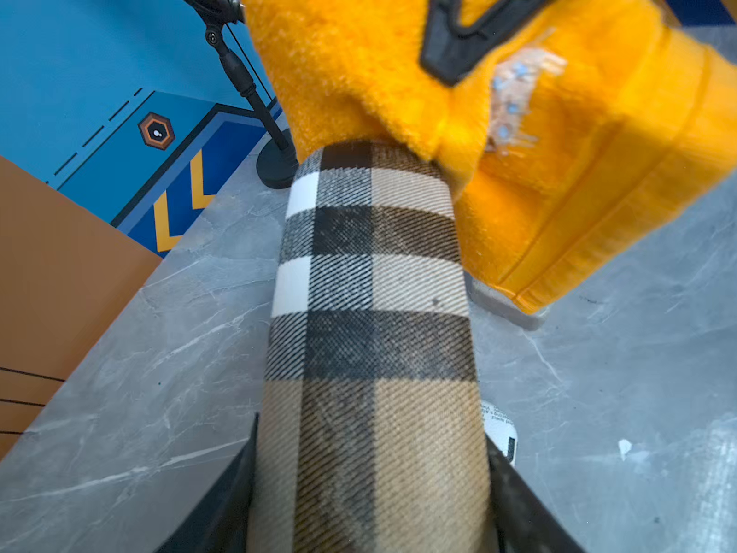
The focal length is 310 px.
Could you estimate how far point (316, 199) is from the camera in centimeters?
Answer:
9.5 centimetres
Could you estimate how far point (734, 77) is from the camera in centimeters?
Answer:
8.8 centimetres
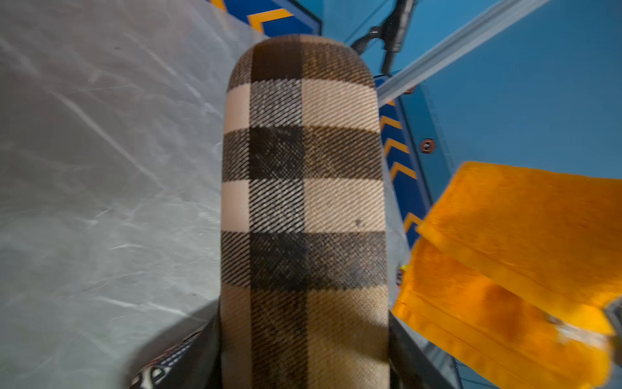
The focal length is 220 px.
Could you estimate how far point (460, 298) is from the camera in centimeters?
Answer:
21.0 centimetres
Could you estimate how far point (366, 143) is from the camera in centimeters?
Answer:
7.4 centimetres
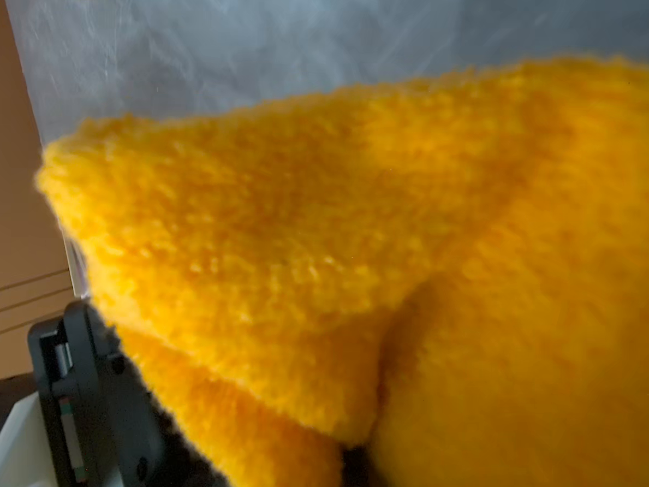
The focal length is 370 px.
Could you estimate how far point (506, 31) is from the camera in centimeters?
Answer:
8.6 centimetres
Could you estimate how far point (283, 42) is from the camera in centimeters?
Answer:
14.0 centimetres
